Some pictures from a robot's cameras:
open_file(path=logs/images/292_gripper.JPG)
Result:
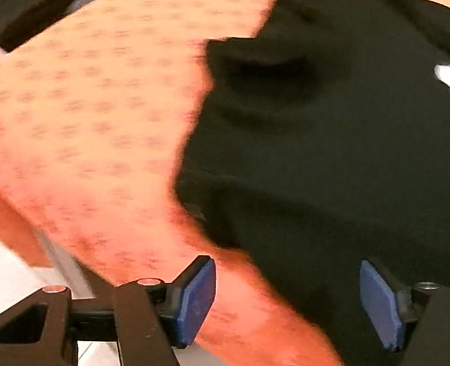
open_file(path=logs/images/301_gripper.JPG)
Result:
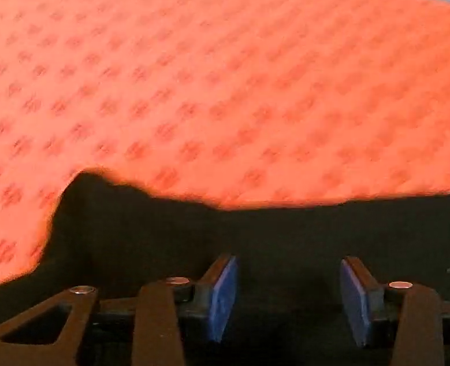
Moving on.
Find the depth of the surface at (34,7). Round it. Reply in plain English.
0.27 m or so.

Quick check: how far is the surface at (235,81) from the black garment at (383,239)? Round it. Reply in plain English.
Somewhere around 0.13 m.

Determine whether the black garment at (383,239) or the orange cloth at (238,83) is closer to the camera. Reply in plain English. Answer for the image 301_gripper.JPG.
The nearer one is the black garment.

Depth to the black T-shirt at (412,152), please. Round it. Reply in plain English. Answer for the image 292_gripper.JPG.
Somewhere near 0.26 m.

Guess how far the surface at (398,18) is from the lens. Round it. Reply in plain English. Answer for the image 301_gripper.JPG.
Looks like 0.36 m.

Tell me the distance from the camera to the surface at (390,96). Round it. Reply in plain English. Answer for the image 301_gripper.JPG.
Roughly 0.29 m from the viewpoint.

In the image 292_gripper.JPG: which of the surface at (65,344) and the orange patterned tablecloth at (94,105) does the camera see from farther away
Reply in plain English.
The orange patterned tablecloth at (94,105) is the more distant one.

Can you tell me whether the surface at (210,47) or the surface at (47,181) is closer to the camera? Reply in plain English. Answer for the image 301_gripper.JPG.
Pretty sure it's the surface at (47,181).

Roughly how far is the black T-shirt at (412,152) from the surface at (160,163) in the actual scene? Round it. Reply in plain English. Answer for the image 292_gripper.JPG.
approx 0.16 m

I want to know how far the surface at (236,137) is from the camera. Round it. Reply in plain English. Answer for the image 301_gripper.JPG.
Looks like 0.24 m.

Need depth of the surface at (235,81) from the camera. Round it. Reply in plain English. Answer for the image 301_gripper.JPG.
It's about 0.26 m away.

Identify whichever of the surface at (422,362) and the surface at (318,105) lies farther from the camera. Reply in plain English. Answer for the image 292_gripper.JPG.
The surface at (318,105) is deeper.

